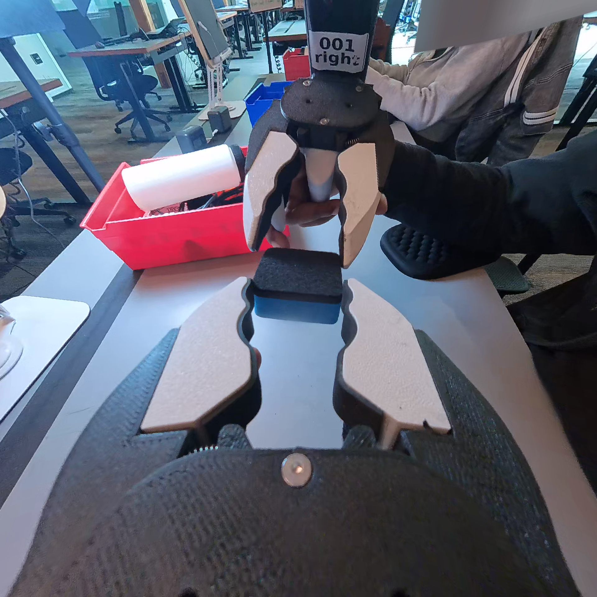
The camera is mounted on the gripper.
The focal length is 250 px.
What is the depth value of the point at (x=164, y=19) in metres? No need to be exact. Number only.
=> 4.65
What's the depth to the point at (x=578, y=145) in metres? No need to be exact. Number only.
=> 0.27
Depth of the point at (x=255, y=218) from the viewer in metres? No need to be exact. Number only.
=> 0.16
Could you estimate how far the point at (x=115, y=377) is from the camera in metres? No need to be exact. Number only.
=> 0.32
How far into the scene is the point at (x=218, y=306), counting from the camera in metres? No need to be exact. Number only.
=> 0.10
Is the point at (x=21, y=431) nearer than 0.11 m to the camera or not? Yes or no?
=> no
Find the real distance, not the image one, between the point at (x=255, y=218) and the point at (x=578, y=145). In metres, please. No need to be exact. Number only.
=> 0.36
how about the point at (x=218, y=0), is it farther than 10 m from the camera
Yes or no?
=> no
